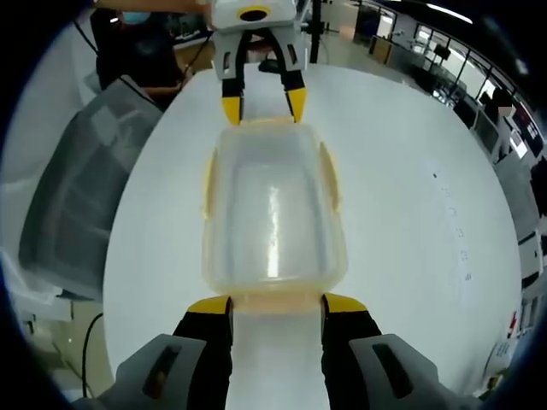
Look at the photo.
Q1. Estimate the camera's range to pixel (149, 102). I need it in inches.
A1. 11.9

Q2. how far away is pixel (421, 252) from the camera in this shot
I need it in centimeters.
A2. 19.0

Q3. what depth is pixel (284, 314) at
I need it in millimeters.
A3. 167

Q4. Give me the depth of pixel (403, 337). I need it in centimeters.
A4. 14.1

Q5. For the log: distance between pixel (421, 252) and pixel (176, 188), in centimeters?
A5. 36.9

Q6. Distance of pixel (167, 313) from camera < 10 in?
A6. Yes

